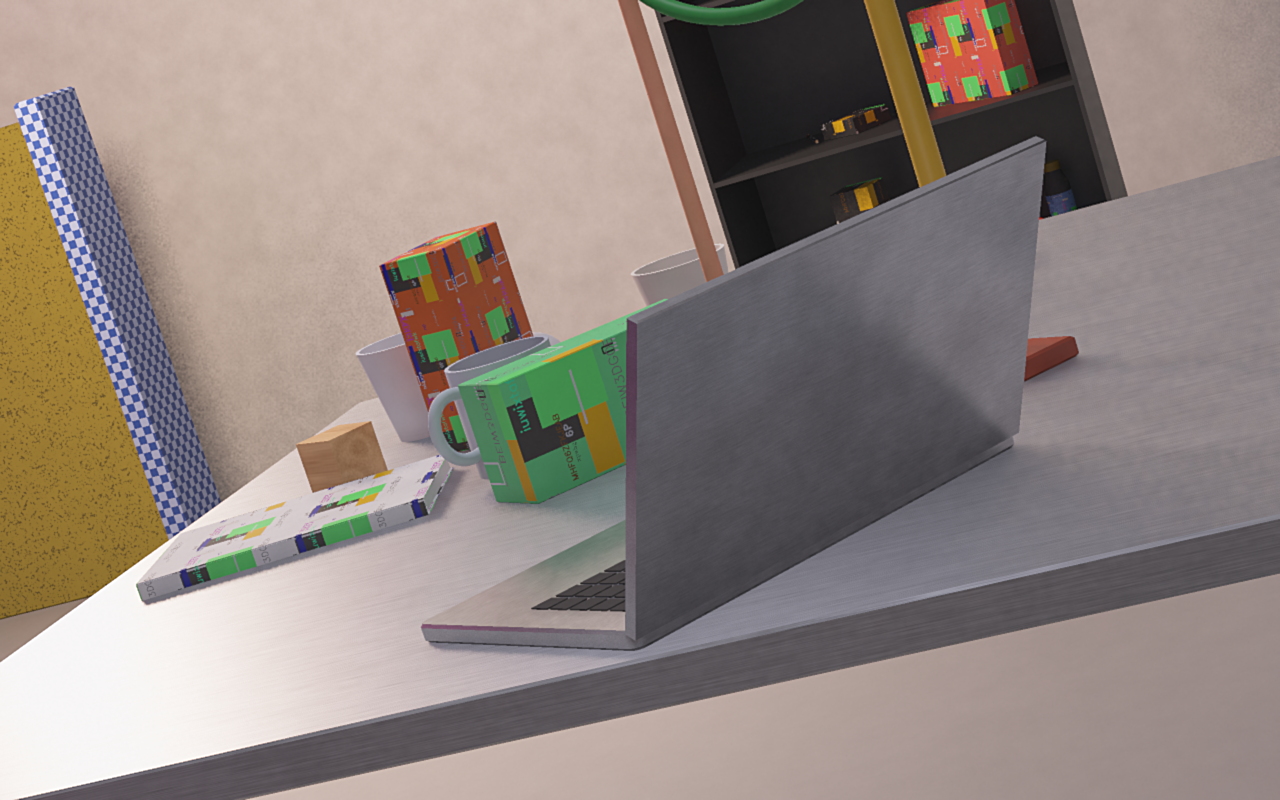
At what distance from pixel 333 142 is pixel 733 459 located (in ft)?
14.395

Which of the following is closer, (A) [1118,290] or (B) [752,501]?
(B) [752,501]

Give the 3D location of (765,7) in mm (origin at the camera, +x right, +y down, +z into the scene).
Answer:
(89, -278, 1868)

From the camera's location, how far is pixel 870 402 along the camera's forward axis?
1474 mm

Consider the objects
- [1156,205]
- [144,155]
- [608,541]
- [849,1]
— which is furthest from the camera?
[144,155]

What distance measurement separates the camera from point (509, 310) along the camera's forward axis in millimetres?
2193

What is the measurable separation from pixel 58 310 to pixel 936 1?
1994mm

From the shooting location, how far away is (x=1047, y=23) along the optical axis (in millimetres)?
4264

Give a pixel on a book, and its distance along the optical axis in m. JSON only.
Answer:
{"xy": [297, 526], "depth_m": 1.997}

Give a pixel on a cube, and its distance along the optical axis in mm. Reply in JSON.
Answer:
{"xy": [341, 455], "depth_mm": 2142}

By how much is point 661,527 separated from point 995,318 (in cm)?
26.7

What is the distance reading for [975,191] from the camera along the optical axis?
146.6 cm

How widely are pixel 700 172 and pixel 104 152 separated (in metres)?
1.342

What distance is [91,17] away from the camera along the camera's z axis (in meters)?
5.746

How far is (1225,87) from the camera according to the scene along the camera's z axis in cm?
526.0

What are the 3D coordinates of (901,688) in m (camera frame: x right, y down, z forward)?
(0.320, 0.353, 3.220)

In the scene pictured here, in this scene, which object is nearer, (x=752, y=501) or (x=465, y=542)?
(x=752, y=501)

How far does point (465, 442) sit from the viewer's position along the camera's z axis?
216.4 centimetres

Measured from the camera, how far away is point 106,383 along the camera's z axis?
531.7 centimetres
